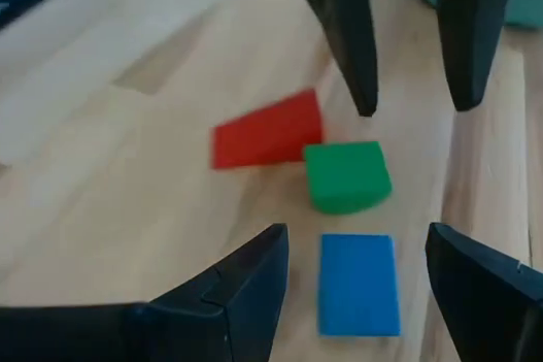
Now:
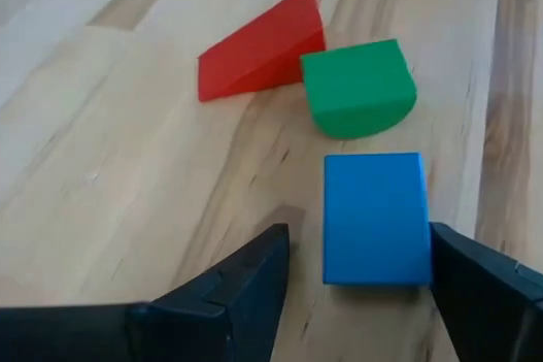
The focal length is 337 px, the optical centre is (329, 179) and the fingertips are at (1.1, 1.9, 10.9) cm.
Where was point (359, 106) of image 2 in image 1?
[348, 194]
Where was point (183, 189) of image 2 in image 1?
[197, 246]
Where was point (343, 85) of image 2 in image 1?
[337, 175]
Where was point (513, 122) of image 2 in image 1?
[462, 208]
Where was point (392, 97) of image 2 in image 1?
[373, 189]
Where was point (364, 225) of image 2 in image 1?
[351, 293]
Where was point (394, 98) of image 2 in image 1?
[374, 190]
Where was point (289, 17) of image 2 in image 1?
[296, 112]
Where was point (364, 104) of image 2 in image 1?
[352, 193]
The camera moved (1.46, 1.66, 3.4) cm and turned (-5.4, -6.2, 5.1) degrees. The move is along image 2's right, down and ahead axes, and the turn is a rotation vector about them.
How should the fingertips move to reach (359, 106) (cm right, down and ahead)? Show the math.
In image 1: (348, 194)
Lens distortion: small
With the camera's turn undone = (348, 194) rotated by (5.4, 6.2, -5.1) degrees = (385, 159)
Disparity in y = 159 − 106 = 53 px
Pixels from centre = 159 − 179 = -20 px
Depth = (focal length × move down − pixels from centre × move ahead) / disparity = (337 × 1.66 − (-20) × 3.4) / 53 = (559.42 − (-68)) / 53 = 627.42 / 53 = 11.8 cm
Right of the camera = (x − centre x) × depth / focal length = (359 − 329) × 11.8 / 337 = 1.1 cm
Down from the camera = (y − centre y) × depth / focal length = (106 − 179) × 11.8 / 337 = -2.6 cm
From the fingertips = (right, down, depth) − fingertips = (1.1, -2.6, 11.8) − (1.1, 1.9, 10.9) = (0.0, -4.5, 0.9) cm
Between the fingers? no
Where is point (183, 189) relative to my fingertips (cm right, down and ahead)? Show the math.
In image 1: (197, 246)
Lens distortion: small
With the camera's turn undone = (197, 246) rotated by (5.4, 6.2, -5.1) degrees = (244, 221)
Disparity in x = 244 − 183 = 61 px
Pixels from centre = 244 − 329 = -85 px
Depth = (focal length × move right − pixels from centre × move ahead) / disparity = (337 × 1.46 − (-85) × 3.4) / 61 = (492.02 − (-289)) / 61 = 781.02 / 61 = 12.8 cm
Right of the camera = (x − centre x) × depth / focal length = (183 − 329) × 12.8 / 337 = -5.5 cm
Down from the camera = (y − centre y) × depth / focal length = (189 − 179) × 12.8 / 337 = 0.4 cm
From the fingertips = (right, down, depth) − fingertips = (-5.5, 0.4, 12.8) − (1.1, 1.9, 10.9) = (-6.6, -1.5, 1.9) cm
Between the fingers? no
